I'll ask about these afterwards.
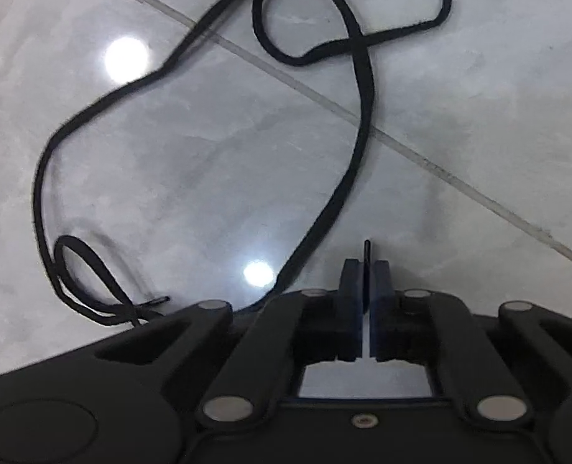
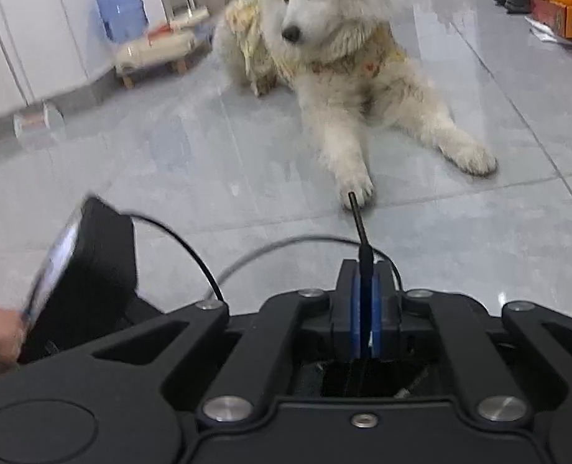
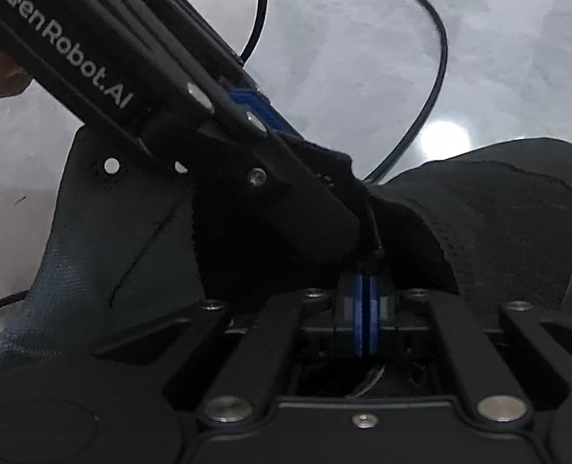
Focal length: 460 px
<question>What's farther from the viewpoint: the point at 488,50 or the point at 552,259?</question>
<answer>the point at 488,50</answer>
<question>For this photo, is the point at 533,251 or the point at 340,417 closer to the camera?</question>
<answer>the point at 340,417</answer>
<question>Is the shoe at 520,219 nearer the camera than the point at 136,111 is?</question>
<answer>no</answer>
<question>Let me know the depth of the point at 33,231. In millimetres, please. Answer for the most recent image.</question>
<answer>244 mm</answer>
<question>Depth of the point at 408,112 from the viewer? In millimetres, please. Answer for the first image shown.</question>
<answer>171 mm</answer>
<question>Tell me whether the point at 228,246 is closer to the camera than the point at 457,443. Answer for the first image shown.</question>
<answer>no</answer>
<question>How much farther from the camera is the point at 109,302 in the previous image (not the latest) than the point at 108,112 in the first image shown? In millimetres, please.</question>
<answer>31 mm</answer>
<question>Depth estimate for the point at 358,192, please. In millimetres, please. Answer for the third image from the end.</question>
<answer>175 mm</answer>
